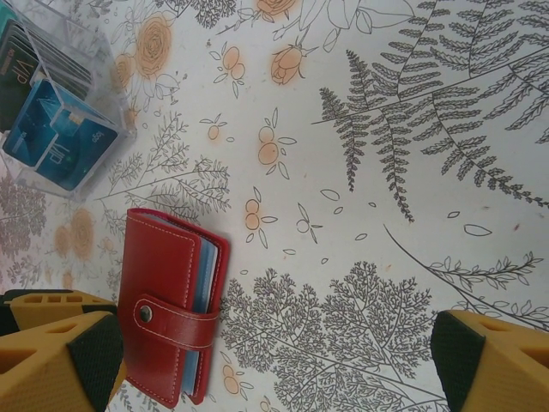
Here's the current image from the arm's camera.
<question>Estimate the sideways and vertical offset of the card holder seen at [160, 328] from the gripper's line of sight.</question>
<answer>Left: 0.065 m; down: 0.075 m.</answer>
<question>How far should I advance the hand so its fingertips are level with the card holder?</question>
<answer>Approximately 0.071 m.</answer>
